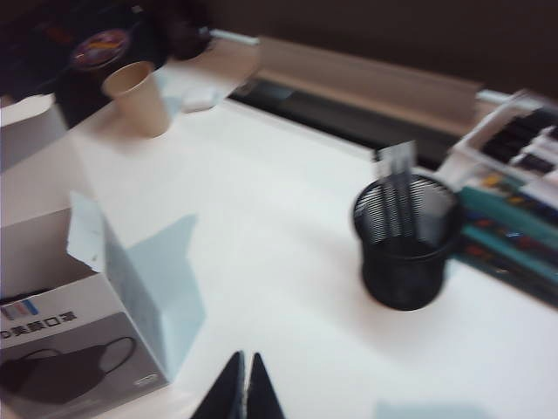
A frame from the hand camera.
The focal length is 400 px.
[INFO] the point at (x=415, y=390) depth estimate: 34 cm
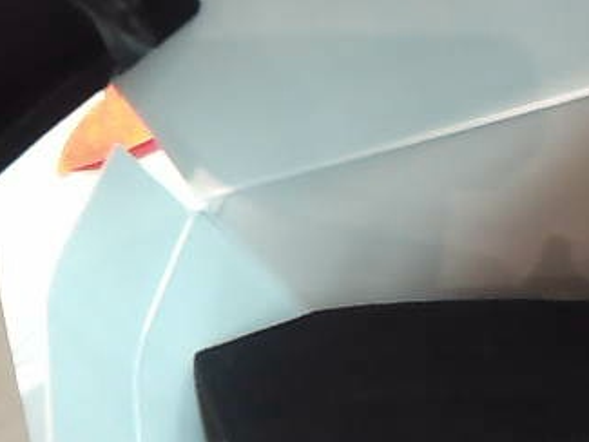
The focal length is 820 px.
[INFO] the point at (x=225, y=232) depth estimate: 18 cm
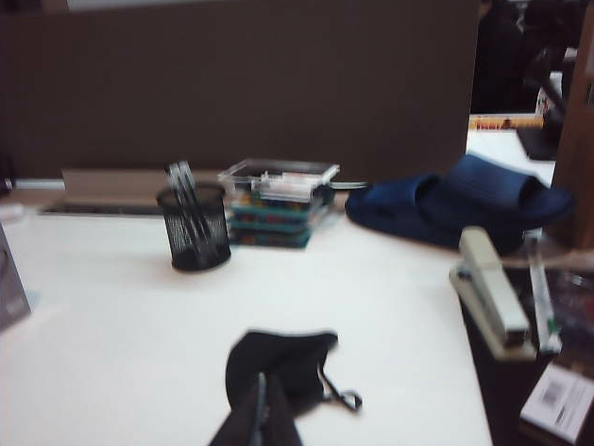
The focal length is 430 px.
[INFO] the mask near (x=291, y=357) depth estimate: 42 cm
